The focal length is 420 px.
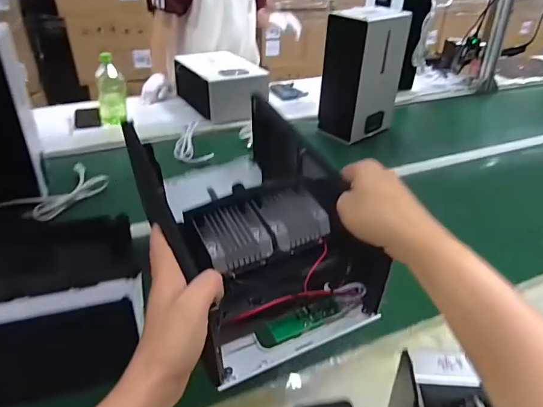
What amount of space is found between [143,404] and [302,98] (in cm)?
130.9

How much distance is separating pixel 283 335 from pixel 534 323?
0.268 meters

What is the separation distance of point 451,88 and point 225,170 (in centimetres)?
133.9

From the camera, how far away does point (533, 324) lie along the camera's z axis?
0.262m

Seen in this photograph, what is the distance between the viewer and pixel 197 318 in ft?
1.082

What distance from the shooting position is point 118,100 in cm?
127.3

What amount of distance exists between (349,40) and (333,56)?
0.071 meters

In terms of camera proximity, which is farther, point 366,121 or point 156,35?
point 156,35

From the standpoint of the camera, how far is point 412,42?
1.476m

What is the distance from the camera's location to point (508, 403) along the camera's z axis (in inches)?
10.55

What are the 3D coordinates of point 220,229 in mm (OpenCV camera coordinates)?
(-55, 27, 453)

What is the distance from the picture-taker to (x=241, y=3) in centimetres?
152.0

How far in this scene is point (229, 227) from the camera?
0.454m

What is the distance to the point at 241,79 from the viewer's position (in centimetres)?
127.6

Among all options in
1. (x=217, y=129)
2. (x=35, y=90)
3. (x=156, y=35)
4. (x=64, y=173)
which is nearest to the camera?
(x=64, y=173)

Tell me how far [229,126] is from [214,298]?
100.2 cm

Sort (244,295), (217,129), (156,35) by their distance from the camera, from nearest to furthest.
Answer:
(244,295)
(217,129)
(156,35)

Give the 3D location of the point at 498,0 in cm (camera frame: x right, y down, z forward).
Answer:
(81.8, -73.3, 152.1)

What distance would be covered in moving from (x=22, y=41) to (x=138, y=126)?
53.17 inches

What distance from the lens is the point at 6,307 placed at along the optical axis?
2.102ft

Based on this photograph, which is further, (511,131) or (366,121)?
(511,131)

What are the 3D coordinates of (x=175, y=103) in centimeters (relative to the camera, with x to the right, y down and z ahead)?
(-32.2, -33.7, 142.1)

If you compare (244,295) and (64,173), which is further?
(64,173)
